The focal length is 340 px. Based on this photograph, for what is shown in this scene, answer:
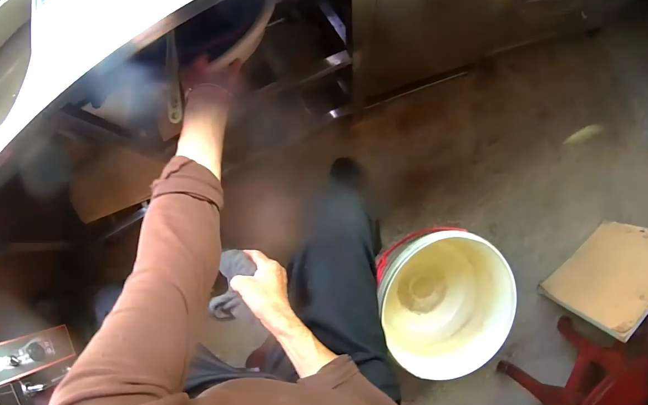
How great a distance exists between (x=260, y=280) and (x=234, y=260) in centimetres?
5.9

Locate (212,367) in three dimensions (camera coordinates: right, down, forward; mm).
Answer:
(-170, 266, 481)

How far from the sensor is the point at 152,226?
0.312 meters

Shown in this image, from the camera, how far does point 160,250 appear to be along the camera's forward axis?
28.4 centimetres

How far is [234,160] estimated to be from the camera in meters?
0.985

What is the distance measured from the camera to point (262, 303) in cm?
44.3

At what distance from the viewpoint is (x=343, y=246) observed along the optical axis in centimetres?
46.0

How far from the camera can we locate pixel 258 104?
0.959 metres

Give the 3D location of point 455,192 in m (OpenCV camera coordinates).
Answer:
(0.386, -0.031, 0.949)

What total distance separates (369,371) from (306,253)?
191 mm

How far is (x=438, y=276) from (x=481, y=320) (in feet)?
0.630

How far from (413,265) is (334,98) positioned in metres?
0.511

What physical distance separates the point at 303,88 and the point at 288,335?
707 millimetres

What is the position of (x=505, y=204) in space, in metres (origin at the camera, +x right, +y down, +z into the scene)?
(0.554, -0.001, 0.930)

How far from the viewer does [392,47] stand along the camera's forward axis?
0.914 metres

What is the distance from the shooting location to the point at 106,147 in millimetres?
870

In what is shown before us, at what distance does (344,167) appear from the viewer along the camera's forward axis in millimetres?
964
